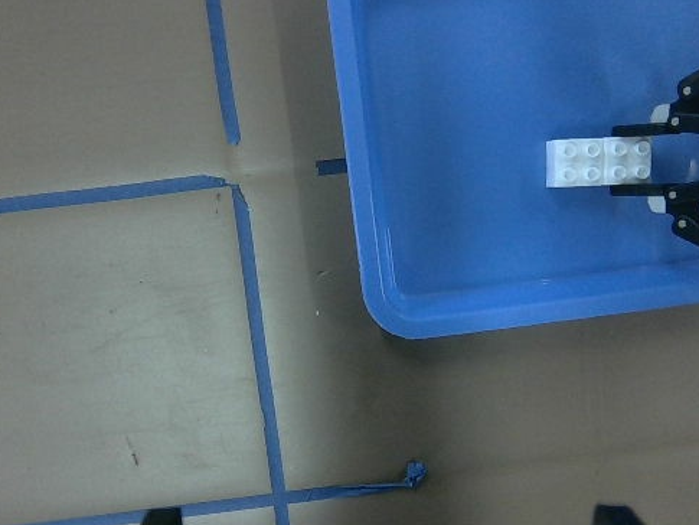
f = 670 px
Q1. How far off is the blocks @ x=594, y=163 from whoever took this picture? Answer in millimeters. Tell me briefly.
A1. The camera sees the blocks @ x=594, y=163 at a depth of 456 millimeters.

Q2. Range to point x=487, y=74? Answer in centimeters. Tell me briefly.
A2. Point x=487, y=74 appears at a camera distance of 47 centimeters.

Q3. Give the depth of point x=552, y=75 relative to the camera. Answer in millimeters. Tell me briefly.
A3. The distance from the camera to point x=552, y=75 is 468 millimeters.

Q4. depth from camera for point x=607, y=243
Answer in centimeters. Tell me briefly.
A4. Point x=607, y=243 lies at roughly 48 centimeters from the camera.

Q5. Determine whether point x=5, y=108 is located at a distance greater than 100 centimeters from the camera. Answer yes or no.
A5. No.

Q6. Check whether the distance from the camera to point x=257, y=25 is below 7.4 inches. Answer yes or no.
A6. No.

